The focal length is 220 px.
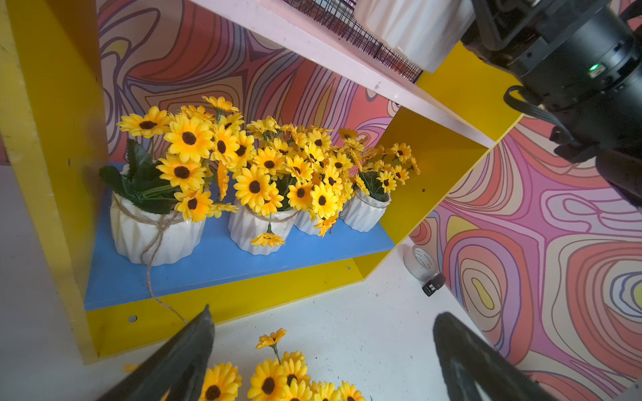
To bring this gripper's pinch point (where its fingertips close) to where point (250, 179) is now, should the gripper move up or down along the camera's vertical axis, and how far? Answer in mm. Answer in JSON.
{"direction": "up", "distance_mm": 67}

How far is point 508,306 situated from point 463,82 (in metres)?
0.64

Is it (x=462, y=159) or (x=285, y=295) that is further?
(x=285, y=295)

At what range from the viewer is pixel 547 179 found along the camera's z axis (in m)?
0.61

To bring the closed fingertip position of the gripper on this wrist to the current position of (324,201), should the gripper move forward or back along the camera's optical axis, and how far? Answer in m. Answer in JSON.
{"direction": "forward", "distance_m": 0.161}

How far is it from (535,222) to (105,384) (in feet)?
3.08

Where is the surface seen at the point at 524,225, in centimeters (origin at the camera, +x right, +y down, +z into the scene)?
(58.0, 7.6, 64.4)

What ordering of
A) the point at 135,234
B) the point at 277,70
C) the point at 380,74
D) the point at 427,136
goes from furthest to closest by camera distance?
the point at 277,70, the point at 427,136, the point at 135,234, the point at 380,74

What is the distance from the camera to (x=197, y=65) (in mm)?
459

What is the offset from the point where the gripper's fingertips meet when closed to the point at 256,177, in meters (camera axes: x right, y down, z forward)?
(-0.064, -0.068, 0.121)

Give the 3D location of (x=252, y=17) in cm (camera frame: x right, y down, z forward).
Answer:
(-3.7, -9.0, 11.9)

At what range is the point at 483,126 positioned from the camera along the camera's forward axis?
374 millimetres

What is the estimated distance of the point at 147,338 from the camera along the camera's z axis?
1.013 feet

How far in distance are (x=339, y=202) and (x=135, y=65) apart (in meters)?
0.45

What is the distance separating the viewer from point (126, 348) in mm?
293

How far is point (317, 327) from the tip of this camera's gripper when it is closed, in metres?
0.39

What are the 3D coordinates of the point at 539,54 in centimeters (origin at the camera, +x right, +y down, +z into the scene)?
(14.1, -8.7, 14.5)

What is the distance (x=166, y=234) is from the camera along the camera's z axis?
22.8cm

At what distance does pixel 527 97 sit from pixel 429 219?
72.7cm

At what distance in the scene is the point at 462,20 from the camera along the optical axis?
16.8cm

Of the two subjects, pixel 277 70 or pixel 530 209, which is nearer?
pixel 277 70

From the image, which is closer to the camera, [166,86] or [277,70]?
[166,86]

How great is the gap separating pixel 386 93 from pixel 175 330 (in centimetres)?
40.4

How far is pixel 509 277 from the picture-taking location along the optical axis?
66.6 centimetres

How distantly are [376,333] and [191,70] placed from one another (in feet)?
2.14

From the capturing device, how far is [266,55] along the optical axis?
0.50 metres

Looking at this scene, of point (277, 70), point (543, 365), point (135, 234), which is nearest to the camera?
point (135, 234)
